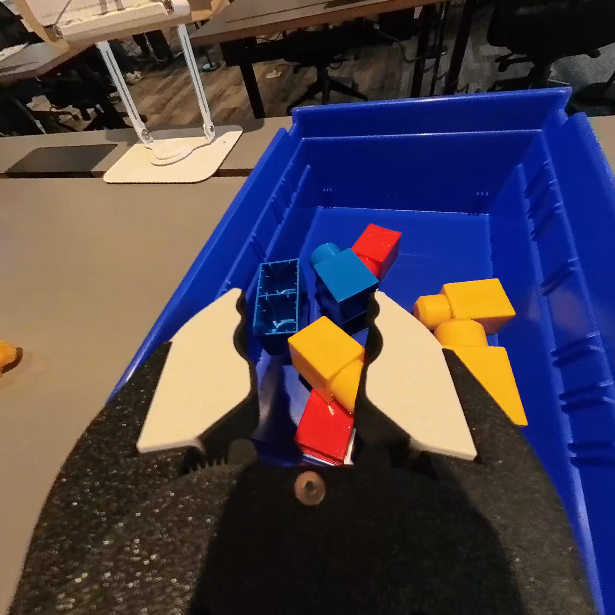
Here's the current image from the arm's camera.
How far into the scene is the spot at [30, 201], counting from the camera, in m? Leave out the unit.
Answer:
0.463
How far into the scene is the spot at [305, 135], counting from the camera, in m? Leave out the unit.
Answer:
0.254
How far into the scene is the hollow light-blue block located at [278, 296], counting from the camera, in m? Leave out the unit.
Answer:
0.189
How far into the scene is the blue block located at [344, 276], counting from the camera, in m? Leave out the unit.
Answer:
0.178
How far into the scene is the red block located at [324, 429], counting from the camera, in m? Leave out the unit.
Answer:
0.154
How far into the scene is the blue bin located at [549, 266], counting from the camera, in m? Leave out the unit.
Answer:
0.161
